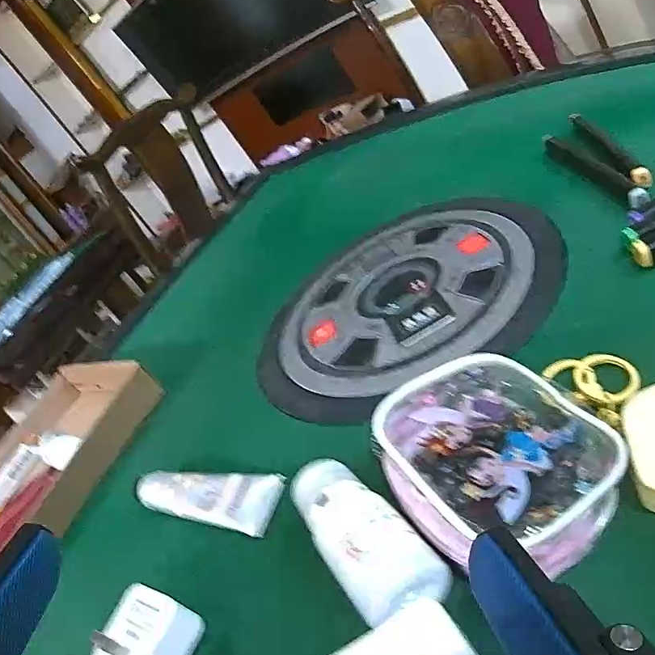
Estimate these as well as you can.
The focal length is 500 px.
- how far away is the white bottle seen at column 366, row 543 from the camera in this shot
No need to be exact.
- roughly 17 cm
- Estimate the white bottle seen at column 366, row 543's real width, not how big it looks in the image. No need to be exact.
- roughly 3 cm
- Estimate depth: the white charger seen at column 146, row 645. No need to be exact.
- roughly 20 cm
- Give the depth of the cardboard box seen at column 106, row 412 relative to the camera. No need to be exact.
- roughly 39 cm
